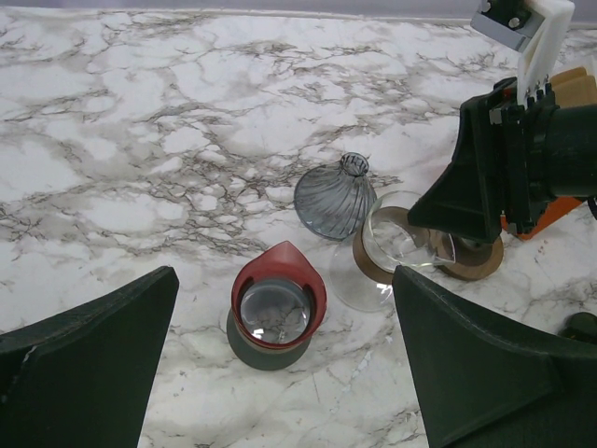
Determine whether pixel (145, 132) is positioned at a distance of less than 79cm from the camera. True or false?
True.
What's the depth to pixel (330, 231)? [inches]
Maybe 17.6in.
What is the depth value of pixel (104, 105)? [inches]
About 19.0in from the camera.
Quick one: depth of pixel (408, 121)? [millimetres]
Maybe 545mm.
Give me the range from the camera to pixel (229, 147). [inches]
The camera is 19.0in from pixel (229, 147).
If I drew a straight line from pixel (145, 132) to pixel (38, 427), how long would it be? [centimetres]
46.1cm or so.
